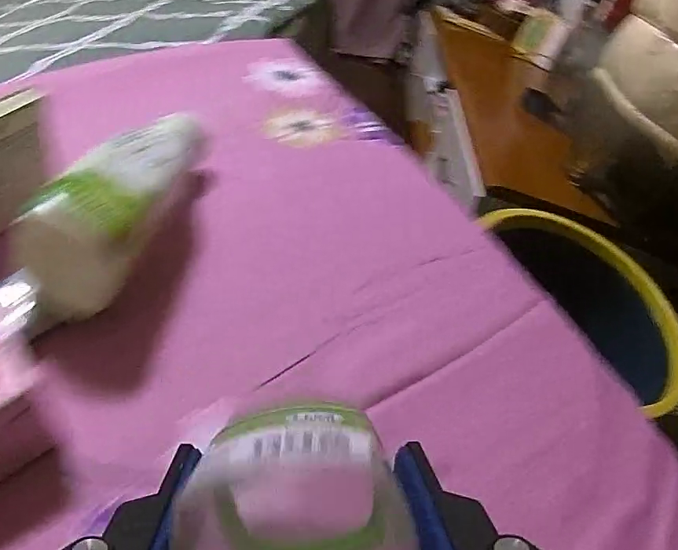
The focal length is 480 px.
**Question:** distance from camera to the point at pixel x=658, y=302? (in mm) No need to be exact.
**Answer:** 402 millimetres

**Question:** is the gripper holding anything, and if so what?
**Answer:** it seems to be holding a see-through container with a green edged barcode label.

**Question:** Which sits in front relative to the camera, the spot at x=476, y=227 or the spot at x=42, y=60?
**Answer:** The spot at x=476, y=227

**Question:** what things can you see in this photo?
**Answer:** there's a pink cloth with flowers on it, a white and green bottle, a clear object with a barcode label, a yellow-rimmed round thing and some brown wooden furniture.

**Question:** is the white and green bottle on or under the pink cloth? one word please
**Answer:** on

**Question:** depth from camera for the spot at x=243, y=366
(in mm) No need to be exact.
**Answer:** 202 millimetres

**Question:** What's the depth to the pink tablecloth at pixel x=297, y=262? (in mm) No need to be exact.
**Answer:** 255 millimetres

